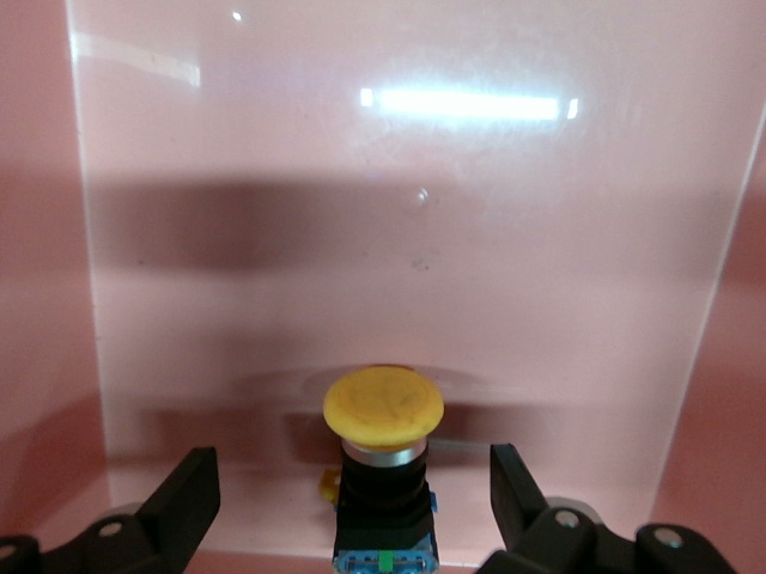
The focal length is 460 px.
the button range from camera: 0.141 metres
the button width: 0.037 metres
